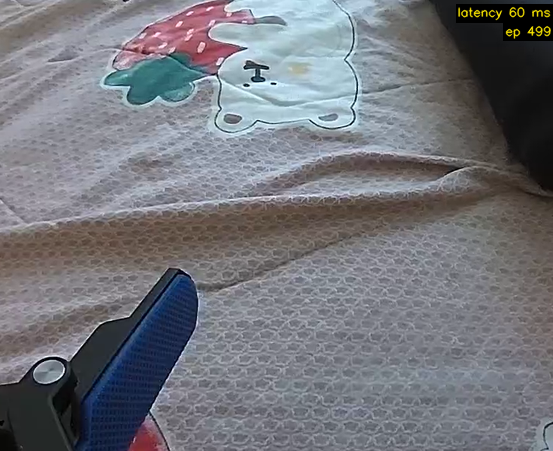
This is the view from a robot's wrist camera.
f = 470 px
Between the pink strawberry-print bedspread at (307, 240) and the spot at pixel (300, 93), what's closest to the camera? the pink strawberry-print bedspread at (307, 240)
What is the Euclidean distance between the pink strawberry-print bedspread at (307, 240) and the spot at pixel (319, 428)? approximately 0.071m
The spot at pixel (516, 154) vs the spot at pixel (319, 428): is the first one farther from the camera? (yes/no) yes
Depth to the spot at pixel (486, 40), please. approximately 0.205m
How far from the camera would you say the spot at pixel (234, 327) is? approximately 0.156m
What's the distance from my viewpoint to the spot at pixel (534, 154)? approximately 0.172m
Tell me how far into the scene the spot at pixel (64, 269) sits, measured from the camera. approximately 0.170m
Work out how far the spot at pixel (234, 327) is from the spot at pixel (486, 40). approximately 0.181m
